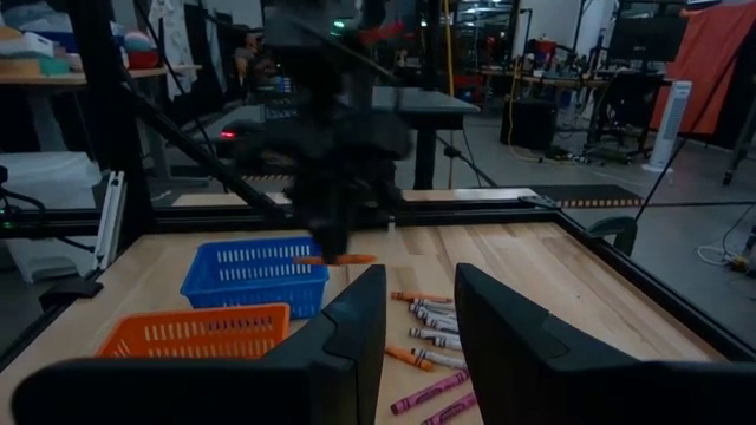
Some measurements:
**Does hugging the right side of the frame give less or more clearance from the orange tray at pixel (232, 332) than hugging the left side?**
more

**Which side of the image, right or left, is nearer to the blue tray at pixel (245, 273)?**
left

